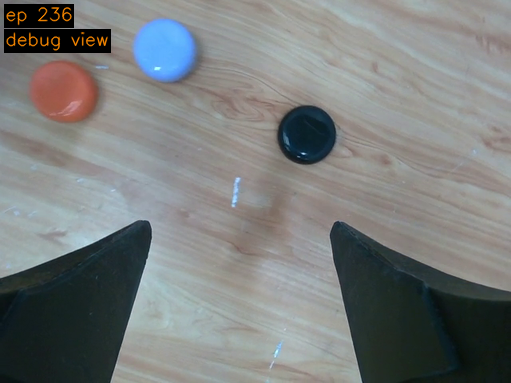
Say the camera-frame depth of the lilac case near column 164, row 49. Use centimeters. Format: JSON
{"result_cm": 24.5}
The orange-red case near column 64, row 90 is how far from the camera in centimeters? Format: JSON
{"result_cm": 24.2}
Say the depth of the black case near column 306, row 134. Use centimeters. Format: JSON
{"result_cm": 25.3}
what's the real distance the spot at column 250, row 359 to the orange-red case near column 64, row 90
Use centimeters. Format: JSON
{"result_cm": 27.1}
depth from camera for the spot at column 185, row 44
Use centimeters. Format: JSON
{"result_cm": 24.6}
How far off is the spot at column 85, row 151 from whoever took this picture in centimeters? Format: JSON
{"result_cm": 26.2}
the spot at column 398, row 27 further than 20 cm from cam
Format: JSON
{"result": true}
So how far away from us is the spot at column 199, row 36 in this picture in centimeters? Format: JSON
{"result_cm": 26.7}
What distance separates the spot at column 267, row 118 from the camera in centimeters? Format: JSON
{"result_cm": 27.0}
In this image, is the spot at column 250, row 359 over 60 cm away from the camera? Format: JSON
{"result": false}
